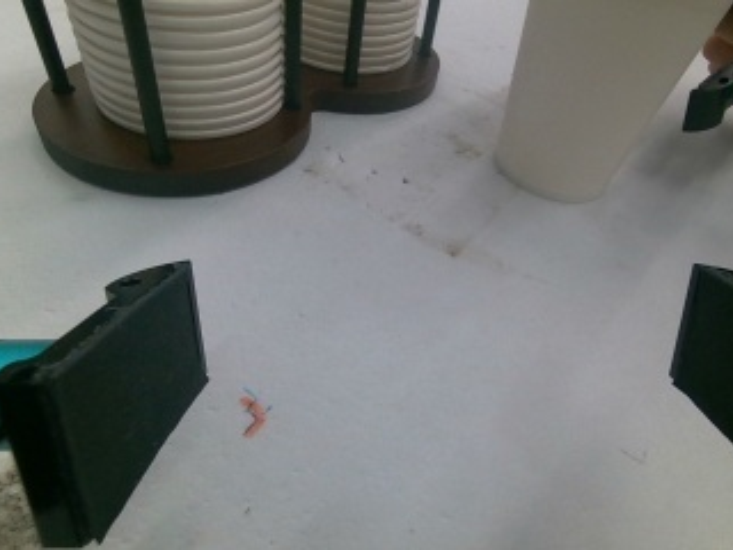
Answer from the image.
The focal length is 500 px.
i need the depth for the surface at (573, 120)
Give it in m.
Approximately 0.188 m.
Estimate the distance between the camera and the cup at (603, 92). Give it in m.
About 0.177 m from the camera.
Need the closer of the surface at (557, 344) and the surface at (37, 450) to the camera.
Looks like the surface at (37, 450).
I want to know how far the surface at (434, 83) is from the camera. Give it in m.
About 0.271 m from the camera.
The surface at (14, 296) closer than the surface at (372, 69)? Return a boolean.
True
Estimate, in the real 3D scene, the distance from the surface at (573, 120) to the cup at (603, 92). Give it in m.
approx 0.015 m
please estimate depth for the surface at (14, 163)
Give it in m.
Looks like 0.188 m.
